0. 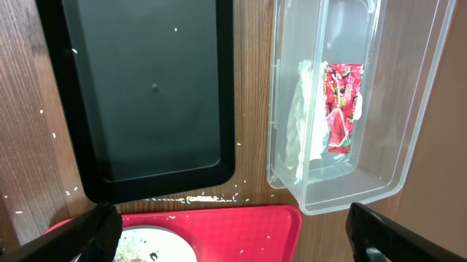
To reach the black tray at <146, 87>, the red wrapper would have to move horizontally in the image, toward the left.
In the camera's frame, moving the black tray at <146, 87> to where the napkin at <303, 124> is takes 19.4 centimetres to the right, 4.5 centimetres down and 0.0 centimetres back.
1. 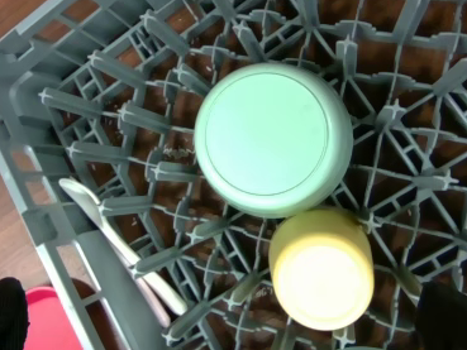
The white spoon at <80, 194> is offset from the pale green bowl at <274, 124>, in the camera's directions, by 15.7 centimetres to the left, 5.5 centimetres down and 8.5 centimetres forward.
